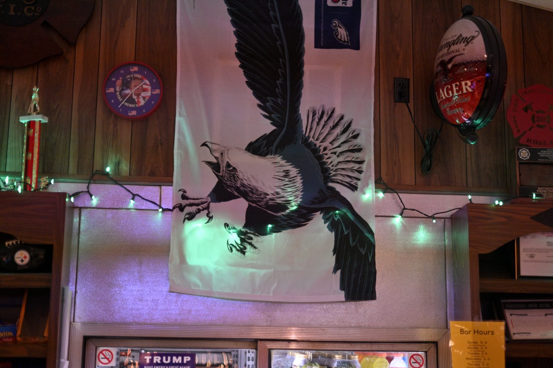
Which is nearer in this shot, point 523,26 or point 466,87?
point 466,87

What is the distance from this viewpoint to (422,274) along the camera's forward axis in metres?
2.90

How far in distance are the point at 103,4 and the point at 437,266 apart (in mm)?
2014

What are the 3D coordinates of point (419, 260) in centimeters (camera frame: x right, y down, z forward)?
(67, 36, 291)

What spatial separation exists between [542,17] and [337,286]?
1.73 metres

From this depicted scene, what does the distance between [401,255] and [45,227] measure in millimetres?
1569

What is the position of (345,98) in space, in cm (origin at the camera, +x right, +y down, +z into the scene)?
(33, -40, 294)

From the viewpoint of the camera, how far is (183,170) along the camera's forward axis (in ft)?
9.26

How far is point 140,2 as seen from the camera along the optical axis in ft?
9.89

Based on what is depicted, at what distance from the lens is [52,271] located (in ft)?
8.31

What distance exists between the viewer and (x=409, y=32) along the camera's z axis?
309 cm

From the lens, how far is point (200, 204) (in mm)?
2797

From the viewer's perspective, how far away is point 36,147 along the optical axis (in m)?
2.66

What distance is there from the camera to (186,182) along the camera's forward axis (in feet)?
9.23

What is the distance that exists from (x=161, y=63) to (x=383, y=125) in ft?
3.61

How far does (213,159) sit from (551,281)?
157 cm

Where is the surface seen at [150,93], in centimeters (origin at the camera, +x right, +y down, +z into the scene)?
(-58, -42, 292)

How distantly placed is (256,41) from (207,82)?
0.30 meters

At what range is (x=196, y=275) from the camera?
9.02 feet
